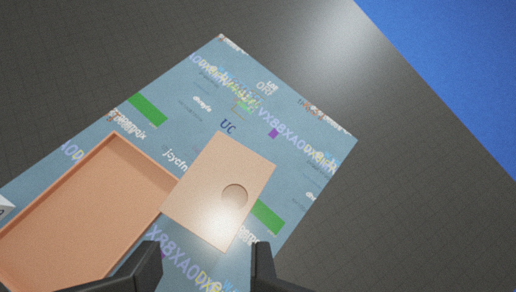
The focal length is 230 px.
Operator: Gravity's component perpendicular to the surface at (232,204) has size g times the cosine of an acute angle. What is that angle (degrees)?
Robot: 0
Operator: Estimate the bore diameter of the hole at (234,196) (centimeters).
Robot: 2.2
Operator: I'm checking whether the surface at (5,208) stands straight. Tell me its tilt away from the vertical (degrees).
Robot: 1
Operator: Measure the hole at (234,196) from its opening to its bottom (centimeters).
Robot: 0.6
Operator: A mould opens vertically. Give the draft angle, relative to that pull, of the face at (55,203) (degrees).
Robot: 90
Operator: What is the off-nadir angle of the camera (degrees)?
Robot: 23
